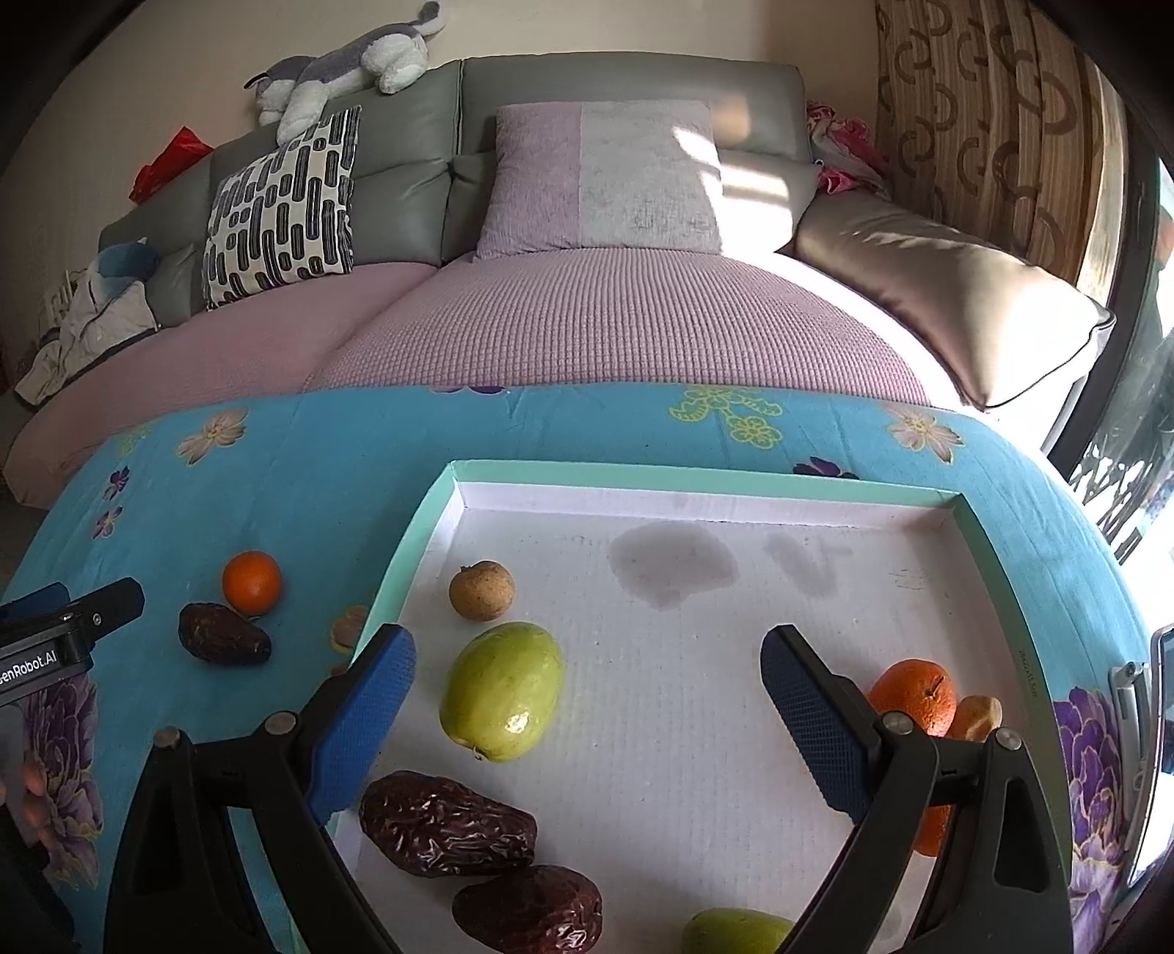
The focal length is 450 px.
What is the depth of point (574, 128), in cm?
55.4
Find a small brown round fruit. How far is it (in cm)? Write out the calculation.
Position in the image: (481, 589)
Endpoints: (450, 603), (514, 582)
Span in the image = √((514 - 450)² + (603 - 582)²) = 67 px
True span ≈ 2.8 cm
Depth = focal length · true span / span in the image = 450 · 2.8 / 67 = 18.8 cm
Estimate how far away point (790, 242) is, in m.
0.710
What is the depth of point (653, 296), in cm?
43.8
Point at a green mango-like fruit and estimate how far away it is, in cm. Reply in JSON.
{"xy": [503, 690], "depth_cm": 12.9}
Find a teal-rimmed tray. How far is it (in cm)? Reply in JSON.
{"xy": [771, 481], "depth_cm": 20.9}
